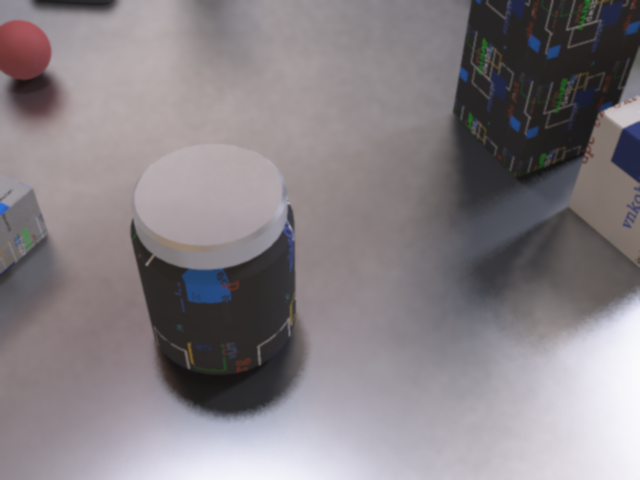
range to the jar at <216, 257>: 34 cm
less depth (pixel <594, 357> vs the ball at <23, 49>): pixel <594, 357>
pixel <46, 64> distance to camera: 56 cm
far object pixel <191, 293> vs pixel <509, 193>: pixel <509, 193>
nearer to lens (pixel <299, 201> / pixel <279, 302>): pixel <279, 302>
